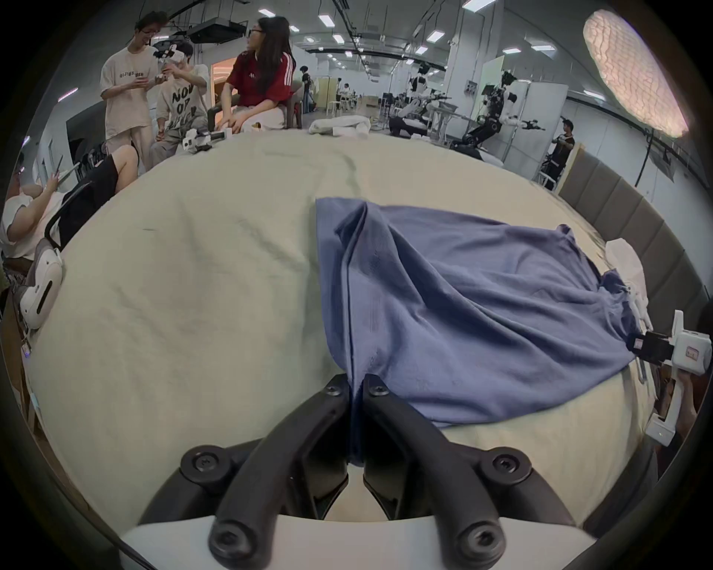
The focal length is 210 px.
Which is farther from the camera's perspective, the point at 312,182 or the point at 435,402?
the point at 312,182

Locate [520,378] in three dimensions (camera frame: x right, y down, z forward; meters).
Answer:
(0.137, 0.078, 0.131)

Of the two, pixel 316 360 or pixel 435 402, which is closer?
pixel 435 402

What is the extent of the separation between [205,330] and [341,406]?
0.437 feet

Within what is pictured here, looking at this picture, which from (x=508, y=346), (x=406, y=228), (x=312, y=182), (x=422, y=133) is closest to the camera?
(x=508, y=346)

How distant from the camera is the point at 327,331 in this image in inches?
5.47

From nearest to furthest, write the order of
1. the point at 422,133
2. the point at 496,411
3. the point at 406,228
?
the point at 496,411
the point at 406,228
the point at 422,133

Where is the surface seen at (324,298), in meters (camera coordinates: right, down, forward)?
(-0.024, 0.010, 0.155)

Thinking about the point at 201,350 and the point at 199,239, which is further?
the point at 199,239

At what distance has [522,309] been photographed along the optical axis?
17.4 cm

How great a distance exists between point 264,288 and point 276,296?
14mm

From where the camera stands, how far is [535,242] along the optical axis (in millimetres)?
262

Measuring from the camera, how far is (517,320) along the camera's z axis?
0.166 m

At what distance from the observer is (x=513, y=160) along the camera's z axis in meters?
2.232

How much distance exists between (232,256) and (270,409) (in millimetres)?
155

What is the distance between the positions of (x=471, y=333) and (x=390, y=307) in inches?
2.93

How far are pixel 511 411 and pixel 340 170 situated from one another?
438 millimetres

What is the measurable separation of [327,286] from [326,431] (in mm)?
110

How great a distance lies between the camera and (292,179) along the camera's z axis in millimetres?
326

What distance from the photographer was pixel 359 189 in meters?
0.316

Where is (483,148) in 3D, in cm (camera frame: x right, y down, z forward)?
(166.9, -180.8, 207.5)

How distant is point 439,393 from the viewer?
12.0 centimetres

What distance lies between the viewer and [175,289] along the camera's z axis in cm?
16.0
